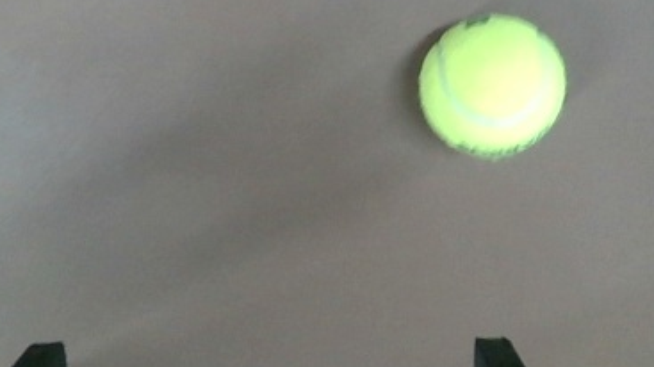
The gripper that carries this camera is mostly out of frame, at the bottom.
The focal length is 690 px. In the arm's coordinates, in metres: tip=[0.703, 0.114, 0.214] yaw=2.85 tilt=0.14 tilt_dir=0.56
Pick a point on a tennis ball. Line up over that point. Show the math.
Tennis ball: at (494, 75)
Where the gripper would land: (331, 123)
Offset right in the picture: about 0.075 m
Offset up in the picture: about 0.037 m
Picture right, in the arm's axes = (cos(yaw), sin(yaw)) = (cos(2.85), sin(2.85)) = (-0.958, 0.287)
Picture up, in the arm's axes = (-sin(yaw), cos(yaw)) = (-0.287, -0.958)
Move = offset right * picture right + offset up * picture up = 0.075 * (-0.958, 0.287) + 0.037 * (-0.287, -0.958) = (-0.082, -0.014) m
New position = tip + move = (0.703, 0.114) + (-0.082, -0.014) = (0.621, 0.100) m
Distance to move = sqrt((-0.082)^2 + (-0.014)^2) = 0.083 m
Already lined up (within 0.02 m)? 0.083 >= 0.02, so no
